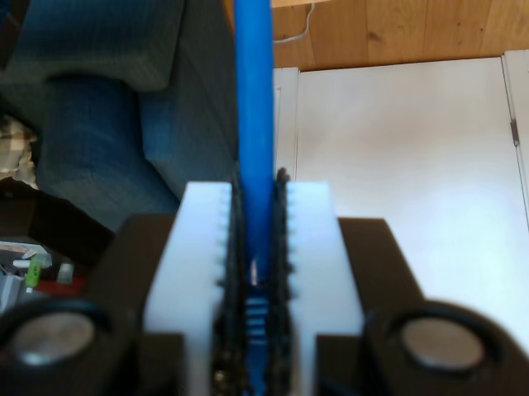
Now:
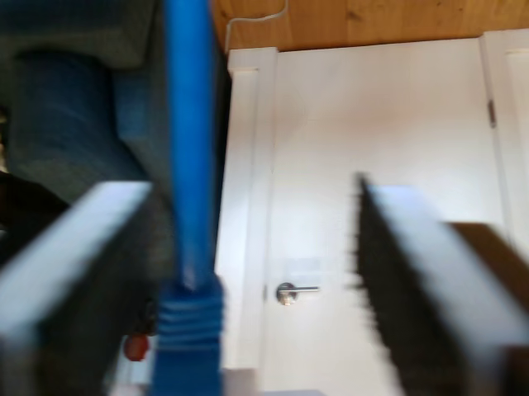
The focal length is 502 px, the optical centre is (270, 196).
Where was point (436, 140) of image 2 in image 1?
[458, 159]
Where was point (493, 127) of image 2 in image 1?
[517, 145]
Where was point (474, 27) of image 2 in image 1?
[496, 47]
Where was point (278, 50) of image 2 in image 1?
[300, 70]
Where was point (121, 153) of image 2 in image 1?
[146, 173]
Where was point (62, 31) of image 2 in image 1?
[92, 57]
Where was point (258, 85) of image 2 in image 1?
[279, 104]
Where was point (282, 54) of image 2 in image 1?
[303, 73]
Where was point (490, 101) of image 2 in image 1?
[512, 120]
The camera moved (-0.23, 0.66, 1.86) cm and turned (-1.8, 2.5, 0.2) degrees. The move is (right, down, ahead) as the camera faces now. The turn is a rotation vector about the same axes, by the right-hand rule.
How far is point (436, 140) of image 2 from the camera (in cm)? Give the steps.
Match in image 1: (458, 159)
Lens distortion: small
Corrected for the turn = (458, 159) rotated by (1.8, -2.5, -0.2) degrees = (434, 143)
Disparity in y = 143 − 140 = 3 px, too small to triangulate
Depth by eye ≈ 164.7 cm
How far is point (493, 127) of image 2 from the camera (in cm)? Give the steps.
Match in image 1: (517, 145)
Lens distortion: small
Corrected for the turn = (517, 145) rotated by (1.8, -2.5, -0.2) degrees = (491, 129)
Disparity in x = 491 − 493 = -2 px, too small to triangulate
Depth by eye ≈ 163.7 cm
